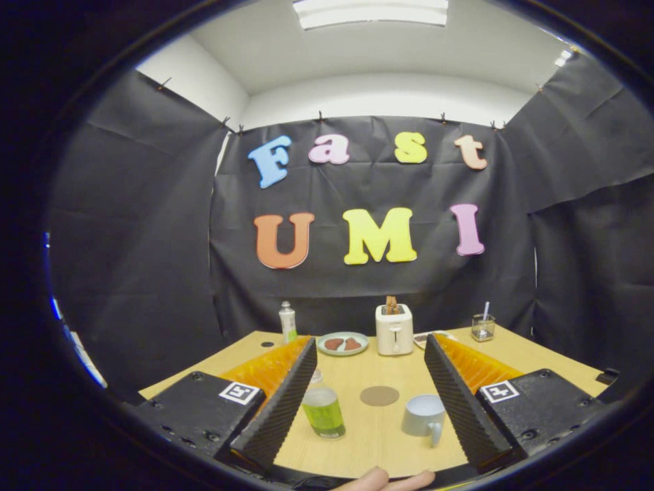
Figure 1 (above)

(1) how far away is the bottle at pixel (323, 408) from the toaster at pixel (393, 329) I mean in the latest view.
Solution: 458 millimetres
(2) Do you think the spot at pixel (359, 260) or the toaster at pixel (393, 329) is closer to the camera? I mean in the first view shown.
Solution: The toaster at pixel (393, 329)
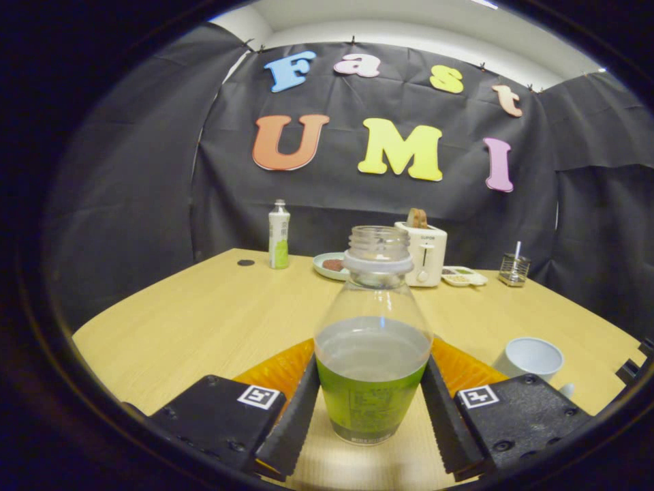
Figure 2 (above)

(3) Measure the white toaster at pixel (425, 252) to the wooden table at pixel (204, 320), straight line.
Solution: 500 millimetres
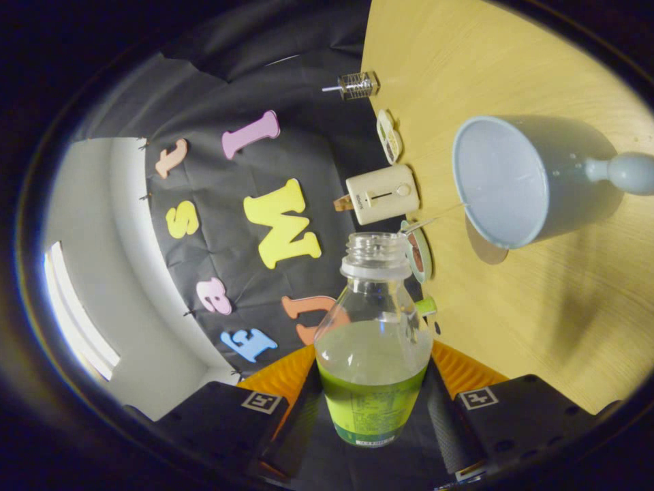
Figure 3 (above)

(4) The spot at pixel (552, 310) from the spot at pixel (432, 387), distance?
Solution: 196 millimetres
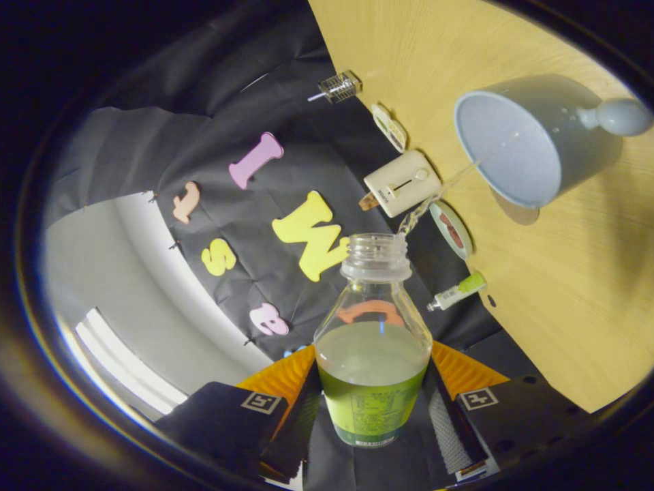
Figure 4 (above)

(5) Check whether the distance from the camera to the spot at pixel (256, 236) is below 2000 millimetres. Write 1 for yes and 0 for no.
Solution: 1
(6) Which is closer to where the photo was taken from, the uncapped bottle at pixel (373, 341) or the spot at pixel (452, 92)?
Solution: The uncapped bottle at pixel (373, 341)
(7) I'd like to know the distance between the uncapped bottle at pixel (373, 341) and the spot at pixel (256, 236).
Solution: 990 millimetres
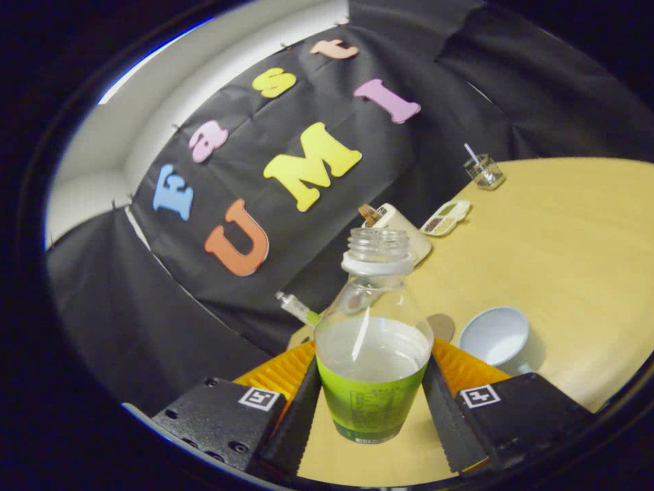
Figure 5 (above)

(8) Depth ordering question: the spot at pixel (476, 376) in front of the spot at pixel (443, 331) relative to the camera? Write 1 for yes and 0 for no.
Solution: 1
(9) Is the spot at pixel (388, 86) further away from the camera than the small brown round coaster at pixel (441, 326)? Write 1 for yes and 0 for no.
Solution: 1
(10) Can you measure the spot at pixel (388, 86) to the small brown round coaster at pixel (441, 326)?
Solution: 1033 millimetres
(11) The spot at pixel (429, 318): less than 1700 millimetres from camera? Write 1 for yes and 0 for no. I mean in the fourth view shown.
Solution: 1
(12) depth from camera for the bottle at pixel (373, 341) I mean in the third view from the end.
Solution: 91 millimetres
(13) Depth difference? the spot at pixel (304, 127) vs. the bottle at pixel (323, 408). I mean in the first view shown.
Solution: 953 millimetres
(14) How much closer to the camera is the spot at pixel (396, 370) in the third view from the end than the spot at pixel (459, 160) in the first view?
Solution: 914 millimetres
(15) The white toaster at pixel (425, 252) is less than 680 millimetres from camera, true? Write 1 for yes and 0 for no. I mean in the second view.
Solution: 1
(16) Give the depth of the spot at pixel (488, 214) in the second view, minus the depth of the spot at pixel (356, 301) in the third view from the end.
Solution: 635 millimetres
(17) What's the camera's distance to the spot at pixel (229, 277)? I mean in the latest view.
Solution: 941 millimetres
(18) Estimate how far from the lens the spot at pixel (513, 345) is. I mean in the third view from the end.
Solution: 210 millimetres
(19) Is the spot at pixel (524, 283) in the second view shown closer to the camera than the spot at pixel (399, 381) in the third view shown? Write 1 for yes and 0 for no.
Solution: 0
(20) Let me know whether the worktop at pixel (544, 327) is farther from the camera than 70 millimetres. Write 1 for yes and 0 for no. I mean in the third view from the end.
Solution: 1
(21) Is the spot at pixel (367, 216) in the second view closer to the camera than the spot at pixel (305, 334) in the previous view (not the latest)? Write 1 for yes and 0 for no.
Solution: 1
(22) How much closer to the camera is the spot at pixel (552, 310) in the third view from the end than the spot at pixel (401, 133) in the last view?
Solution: 599 millimetres
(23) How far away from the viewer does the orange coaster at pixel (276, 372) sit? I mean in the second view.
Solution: 96 millimetres
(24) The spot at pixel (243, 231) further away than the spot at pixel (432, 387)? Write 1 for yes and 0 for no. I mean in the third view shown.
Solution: 1
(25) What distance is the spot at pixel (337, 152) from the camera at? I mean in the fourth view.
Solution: 759 millimetres
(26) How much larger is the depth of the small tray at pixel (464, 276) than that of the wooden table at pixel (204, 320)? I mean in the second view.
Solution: 259 millimetres
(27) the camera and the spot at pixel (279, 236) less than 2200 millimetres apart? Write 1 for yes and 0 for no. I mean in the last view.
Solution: 1
